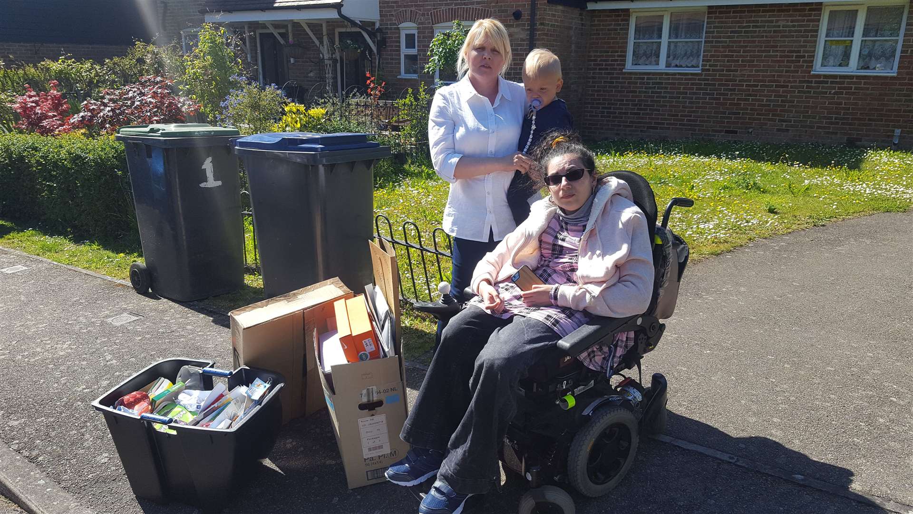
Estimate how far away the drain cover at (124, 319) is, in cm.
491.0
